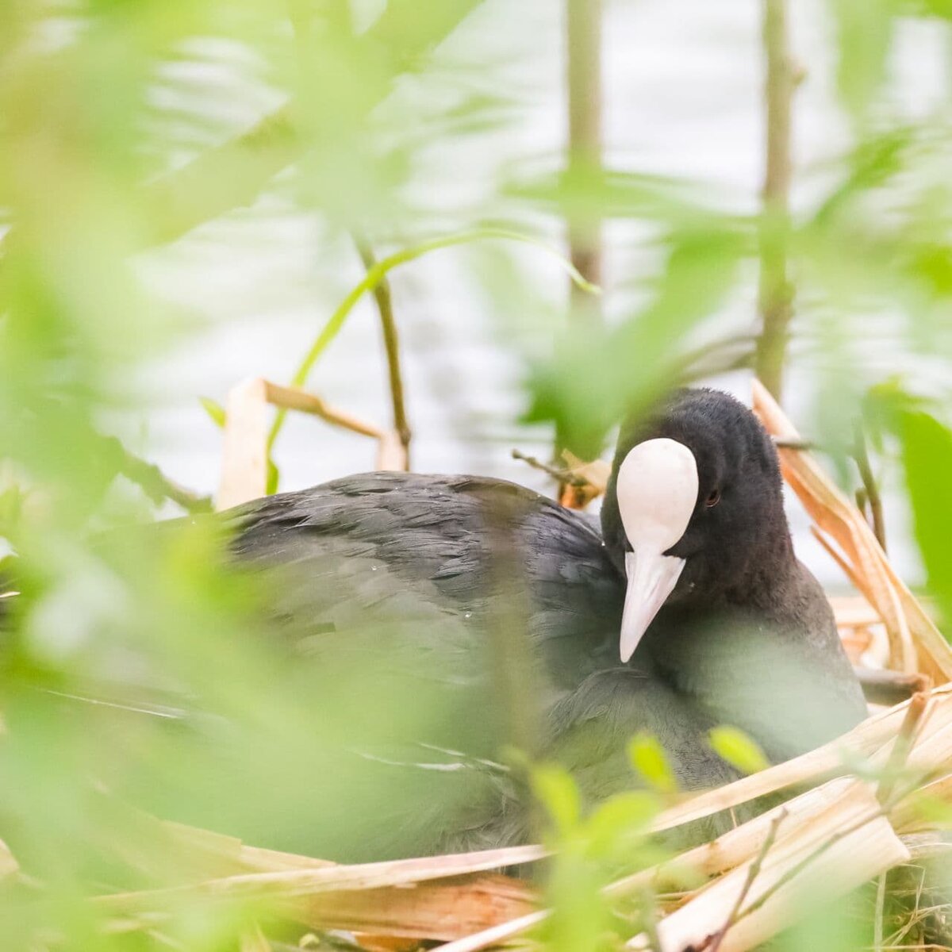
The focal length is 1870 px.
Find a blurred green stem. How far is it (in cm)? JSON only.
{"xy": [381, 274], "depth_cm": 40.6}
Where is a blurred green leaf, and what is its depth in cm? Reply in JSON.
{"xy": [638, 342], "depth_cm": 36.5}
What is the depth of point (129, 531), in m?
0.379
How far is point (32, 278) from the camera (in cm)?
34.9
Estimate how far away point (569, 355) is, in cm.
36.6
